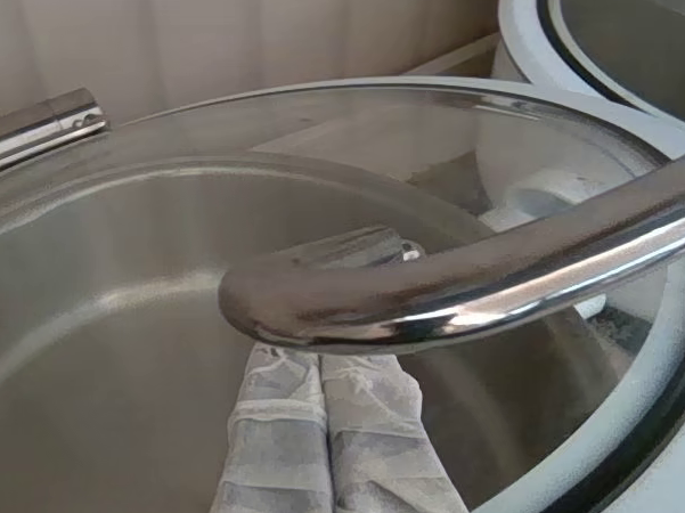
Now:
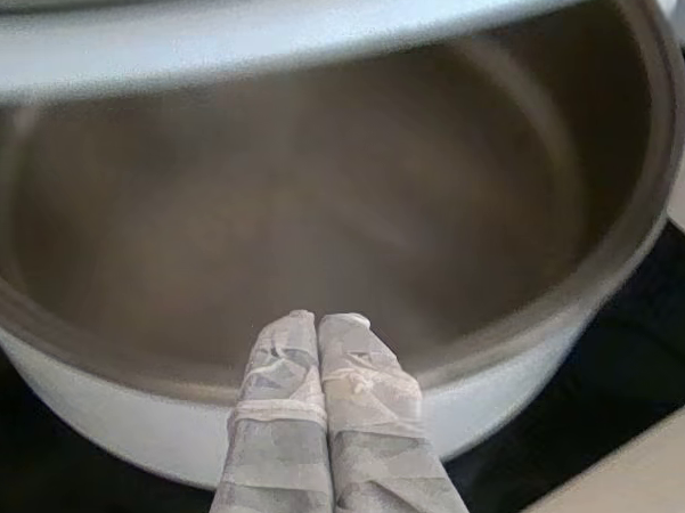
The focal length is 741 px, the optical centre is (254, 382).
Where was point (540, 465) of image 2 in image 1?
out of view
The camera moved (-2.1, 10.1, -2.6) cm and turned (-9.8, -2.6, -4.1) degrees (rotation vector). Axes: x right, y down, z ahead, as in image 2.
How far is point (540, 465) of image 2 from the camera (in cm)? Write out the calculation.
Match in image 1: out of view, so can't triangulate
Depth ≈ 34.3 cm
